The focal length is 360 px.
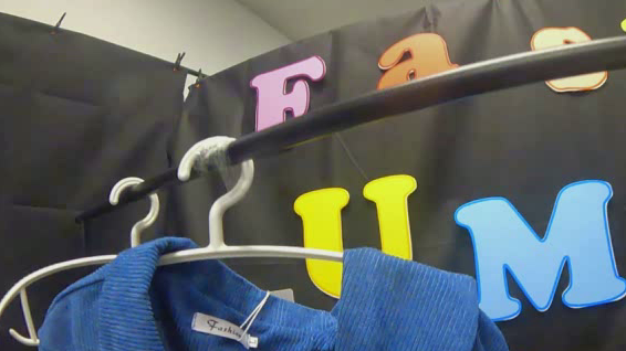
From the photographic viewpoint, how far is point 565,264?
54.8 cm

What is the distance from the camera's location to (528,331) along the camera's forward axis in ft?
1.763

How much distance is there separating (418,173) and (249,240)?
1.648ft

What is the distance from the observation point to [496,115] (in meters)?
0.725

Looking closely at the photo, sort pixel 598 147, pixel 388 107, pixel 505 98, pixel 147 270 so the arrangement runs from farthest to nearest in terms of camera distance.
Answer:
pixel 505 98 > pixel 598 147 > pixel 147 270 > pixel 388 107

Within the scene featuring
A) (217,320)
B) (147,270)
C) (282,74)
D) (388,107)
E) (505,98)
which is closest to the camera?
(388,107)

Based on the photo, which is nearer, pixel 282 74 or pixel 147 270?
pixel 147 270

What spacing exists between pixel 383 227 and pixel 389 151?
0.210 meters

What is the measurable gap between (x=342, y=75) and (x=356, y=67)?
0.048 metres

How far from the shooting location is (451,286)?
21.4cm

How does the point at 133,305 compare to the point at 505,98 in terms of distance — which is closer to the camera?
the point at 133,305

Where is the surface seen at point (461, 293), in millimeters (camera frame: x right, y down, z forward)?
(96, 90, 209)

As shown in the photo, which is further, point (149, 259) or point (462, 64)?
point (462, 64)

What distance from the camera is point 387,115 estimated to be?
0.583 ft

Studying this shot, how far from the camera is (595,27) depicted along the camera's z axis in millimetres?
657

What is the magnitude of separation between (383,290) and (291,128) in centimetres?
12.7

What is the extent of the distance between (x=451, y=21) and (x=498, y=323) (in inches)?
36.08

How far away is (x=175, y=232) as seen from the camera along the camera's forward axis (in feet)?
3.287

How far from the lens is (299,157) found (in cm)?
97.1

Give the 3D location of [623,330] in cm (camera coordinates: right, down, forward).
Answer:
(57.0, 34.3, 42.0)

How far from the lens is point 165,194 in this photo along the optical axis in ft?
3.477

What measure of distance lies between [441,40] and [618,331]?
0.931 metres

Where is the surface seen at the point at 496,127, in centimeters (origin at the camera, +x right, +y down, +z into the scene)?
(40.5, -13.1, 71.7)
